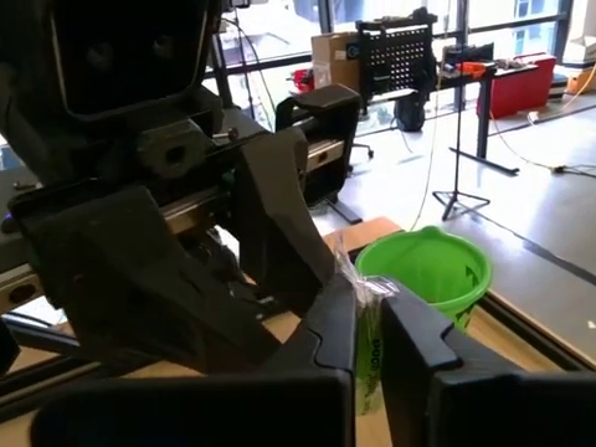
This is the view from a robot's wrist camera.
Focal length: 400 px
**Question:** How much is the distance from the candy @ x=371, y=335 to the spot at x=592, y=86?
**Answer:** 18.5 ft

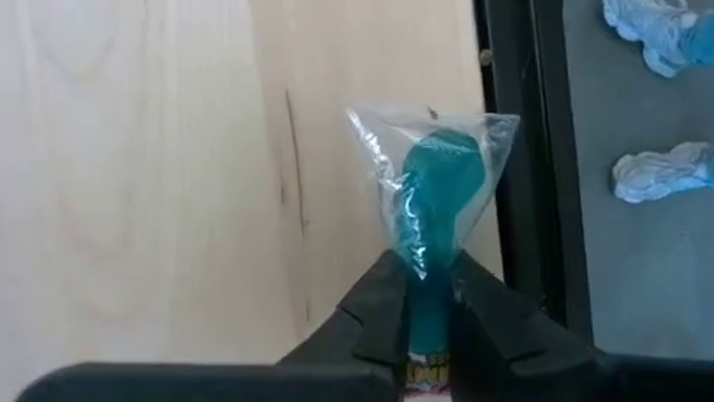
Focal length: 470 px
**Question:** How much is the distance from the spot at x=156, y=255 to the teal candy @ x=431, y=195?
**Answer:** 0.2 ft

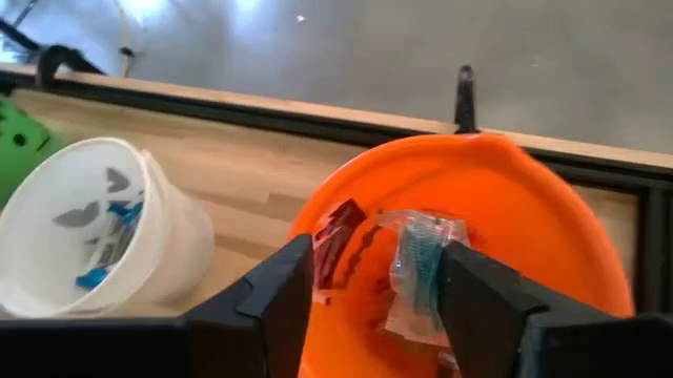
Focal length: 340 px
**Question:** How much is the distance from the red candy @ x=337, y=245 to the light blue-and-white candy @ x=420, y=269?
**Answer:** 0.4 ft

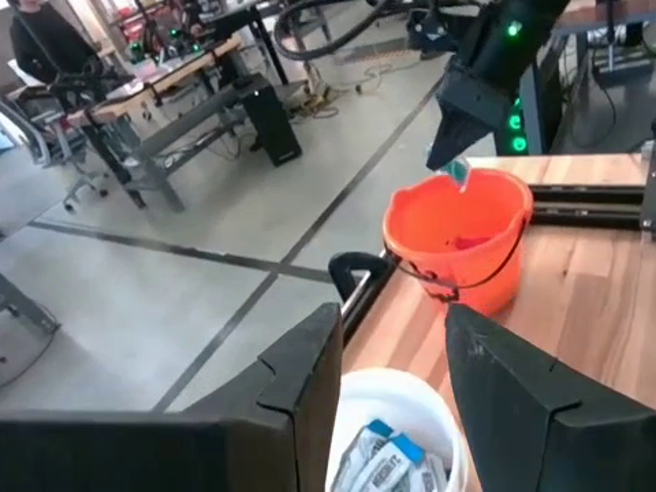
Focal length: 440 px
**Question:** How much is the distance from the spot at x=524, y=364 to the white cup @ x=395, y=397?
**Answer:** 1.1 ft

